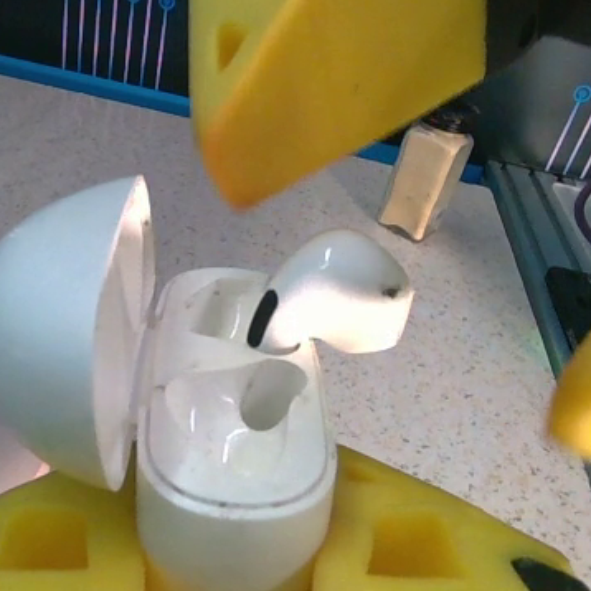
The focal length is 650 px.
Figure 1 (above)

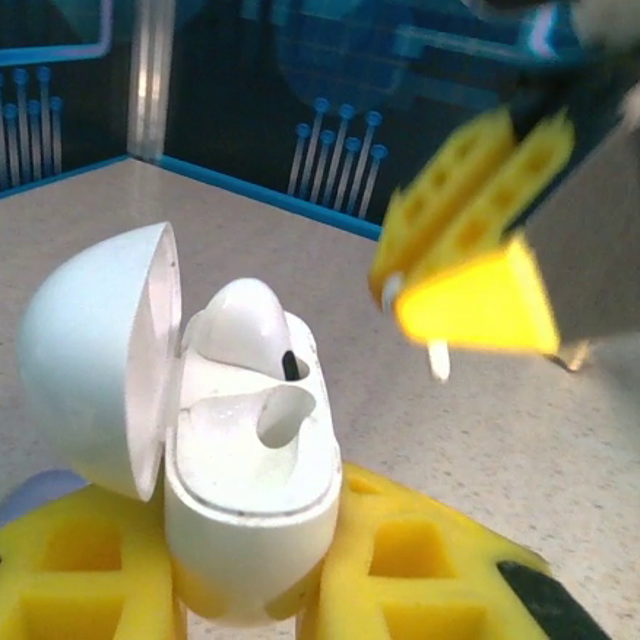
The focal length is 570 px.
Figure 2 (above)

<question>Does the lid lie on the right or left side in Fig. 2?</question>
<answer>Left</answer>
